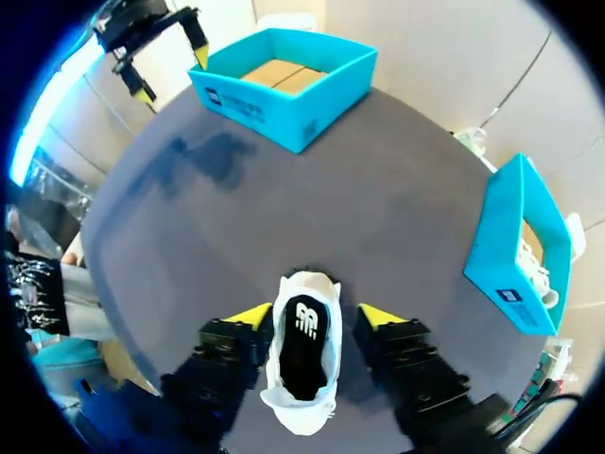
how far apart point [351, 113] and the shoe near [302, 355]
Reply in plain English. From point [351, 113] to the shoe near [302, 355] it is 488 mm.
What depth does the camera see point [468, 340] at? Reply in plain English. Point [468, 340] is at a depth of 280 mm.
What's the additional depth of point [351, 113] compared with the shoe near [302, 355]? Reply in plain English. Point [351, 113] is farther from the camera than the shoe near [302, 355] by 170 mm.
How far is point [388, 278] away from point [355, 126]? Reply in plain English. A string stretched from point [388, 278] to point [355, 126] would measure 326 mm.
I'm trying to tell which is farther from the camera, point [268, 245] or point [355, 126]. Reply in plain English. Between point [268, 245] and point [355, 126], the object deeper in the scene is point [355, 126].
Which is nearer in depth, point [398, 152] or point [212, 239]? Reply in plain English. Comparing point [398, 152] and point [212, 239], the smaller distance from the camera belongs to point [212, 239].
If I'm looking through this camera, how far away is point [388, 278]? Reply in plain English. From where the picture was taken, point [388, 278] is about 315 mm away.
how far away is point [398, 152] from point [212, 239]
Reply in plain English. Straight-line distance, point [212, 239] to point [398, 152]: 413 mm.
